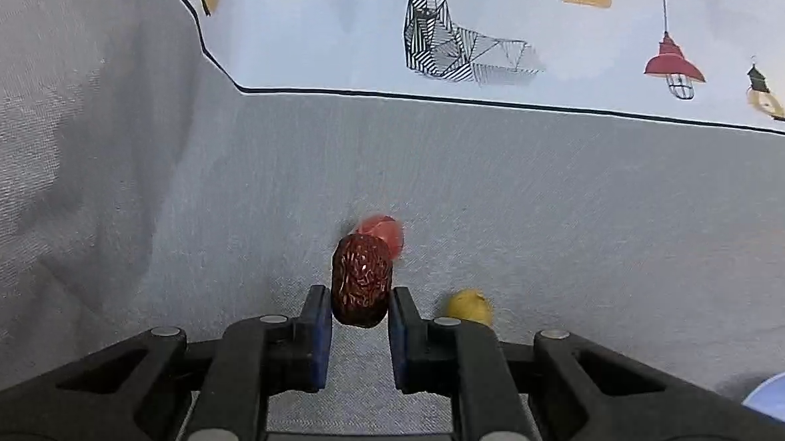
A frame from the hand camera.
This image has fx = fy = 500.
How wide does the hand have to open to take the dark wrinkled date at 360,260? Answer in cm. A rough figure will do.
2 centimetres
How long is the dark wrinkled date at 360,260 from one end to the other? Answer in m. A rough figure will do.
0.03 metres
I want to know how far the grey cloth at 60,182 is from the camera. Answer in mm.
190 millimetres
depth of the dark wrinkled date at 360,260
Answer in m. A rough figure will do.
0.16 metres
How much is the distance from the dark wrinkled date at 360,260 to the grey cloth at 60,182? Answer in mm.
137 millimetres
